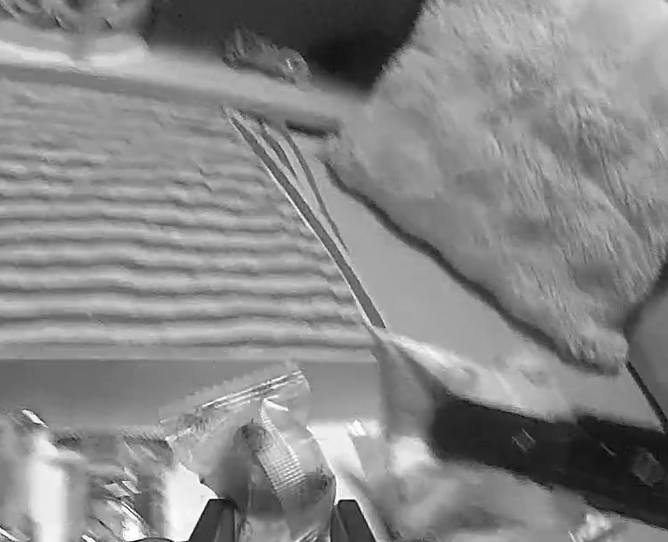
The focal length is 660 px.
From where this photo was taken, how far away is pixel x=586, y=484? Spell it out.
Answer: Thirteen centimetres.
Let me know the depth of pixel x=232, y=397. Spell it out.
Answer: Fifteen centimetres.
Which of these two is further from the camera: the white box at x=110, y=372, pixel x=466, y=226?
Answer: Pixel x=466, y=226.
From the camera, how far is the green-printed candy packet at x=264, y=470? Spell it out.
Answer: Thirteen centimetres.
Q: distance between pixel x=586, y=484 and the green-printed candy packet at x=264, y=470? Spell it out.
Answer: Seven centimetres.
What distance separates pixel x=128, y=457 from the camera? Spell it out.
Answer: Twenty-seven centimetres.
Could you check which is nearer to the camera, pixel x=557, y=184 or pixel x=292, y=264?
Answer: Pixel x=292, y=264.
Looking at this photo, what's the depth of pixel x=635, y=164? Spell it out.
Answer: Fifty-five centimetres.
